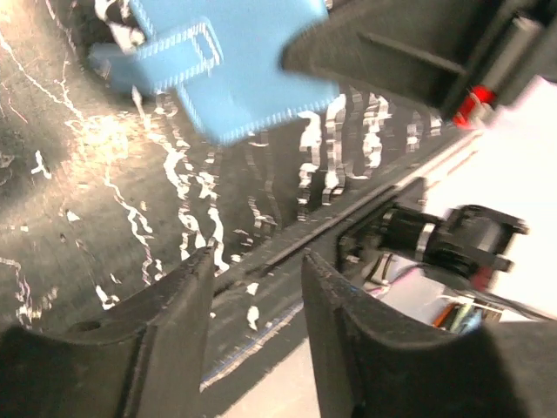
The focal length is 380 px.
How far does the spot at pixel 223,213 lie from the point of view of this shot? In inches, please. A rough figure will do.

12

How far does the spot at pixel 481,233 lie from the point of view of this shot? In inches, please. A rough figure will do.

16

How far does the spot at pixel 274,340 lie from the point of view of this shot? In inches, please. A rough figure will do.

16

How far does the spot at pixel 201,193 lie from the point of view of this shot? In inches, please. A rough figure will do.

11

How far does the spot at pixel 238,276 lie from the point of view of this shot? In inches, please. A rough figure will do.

13

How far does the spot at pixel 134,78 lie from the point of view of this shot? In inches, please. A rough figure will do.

7

